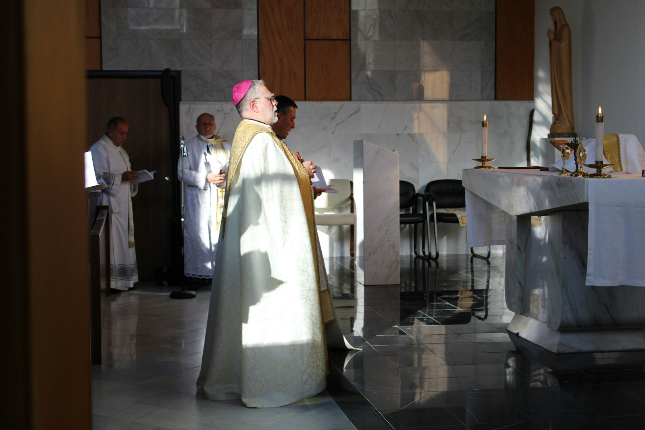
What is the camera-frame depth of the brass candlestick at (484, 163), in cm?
485.2
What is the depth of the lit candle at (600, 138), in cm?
343.4
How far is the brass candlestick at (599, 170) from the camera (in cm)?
337.3
